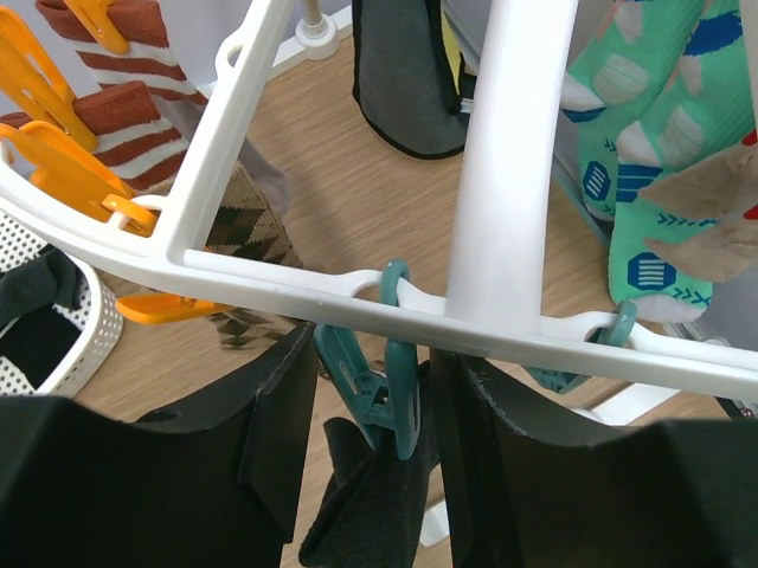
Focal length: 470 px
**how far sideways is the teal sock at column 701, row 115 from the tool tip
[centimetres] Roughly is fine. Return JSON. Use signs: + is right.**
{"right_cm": 25}

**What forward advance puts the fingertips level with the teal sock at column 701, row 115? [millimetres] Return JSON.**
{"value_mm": 253}

